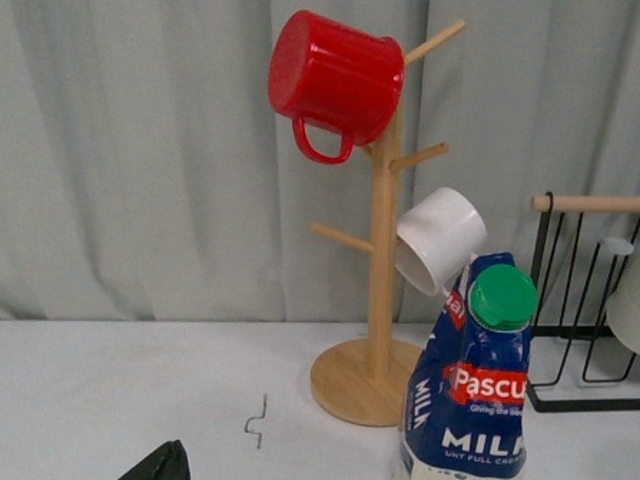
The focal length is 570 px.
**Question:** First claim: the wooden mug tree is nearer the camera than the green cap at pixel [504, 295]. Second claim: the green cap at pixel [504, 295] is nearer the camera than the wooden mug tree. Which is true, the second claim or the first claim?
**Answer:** the second claim

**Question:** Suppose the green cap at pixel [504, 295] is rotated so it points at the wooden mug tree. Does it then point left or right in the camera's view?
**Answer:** left

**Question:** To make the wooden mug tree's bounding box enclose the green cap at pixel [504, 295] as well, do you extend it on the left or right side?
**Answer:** right

